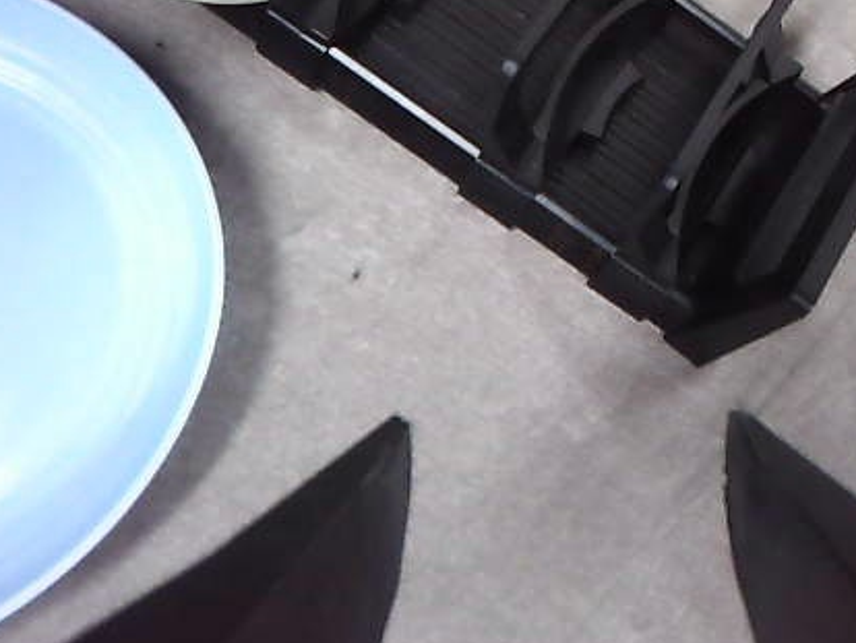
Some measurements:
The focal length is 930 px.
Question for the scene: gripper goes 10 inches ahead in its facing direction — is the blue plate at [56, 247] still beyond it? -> nope
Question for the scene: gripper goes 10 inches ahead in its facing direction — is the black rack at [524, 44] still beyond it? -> nope
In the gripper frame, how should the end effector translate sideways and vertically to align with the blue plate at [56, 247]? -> left 6.0 inches, down 1.4 inches
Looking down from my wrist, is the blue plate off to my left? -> yep
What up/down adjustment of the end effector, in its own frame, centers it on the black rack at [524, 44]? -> up 0.9 inches
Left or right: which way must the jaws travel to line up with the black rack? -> left
